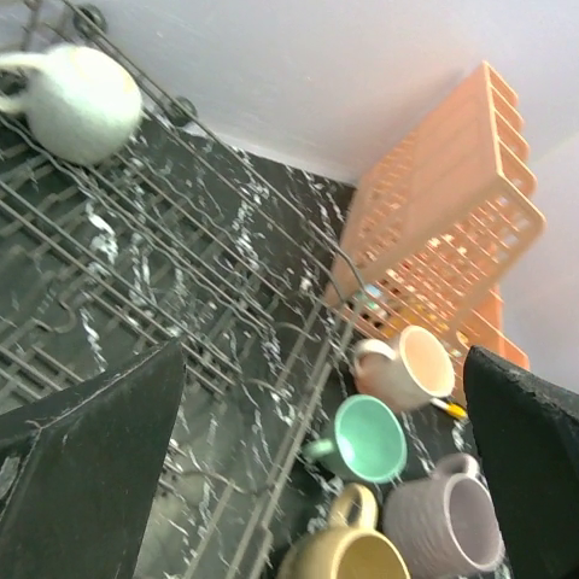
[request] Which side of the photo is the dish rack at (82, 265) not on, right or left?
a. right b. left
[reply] a.
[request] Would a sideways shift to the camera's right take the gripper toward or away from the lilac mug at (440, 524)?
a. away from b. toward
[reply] b.
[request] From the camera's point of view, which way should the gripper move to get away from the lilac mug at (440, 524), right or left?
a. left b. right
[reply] a.
